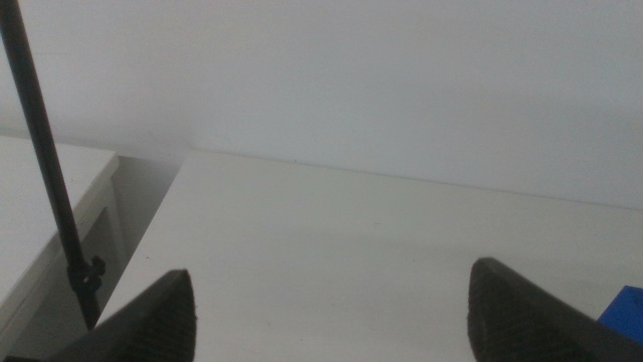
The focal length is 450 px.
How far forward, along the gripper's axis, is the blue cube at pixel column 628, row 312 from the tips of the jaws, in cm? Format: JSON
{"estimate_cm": 21.5}
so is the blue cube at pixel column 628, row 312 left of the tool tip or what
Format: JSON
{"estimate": false}
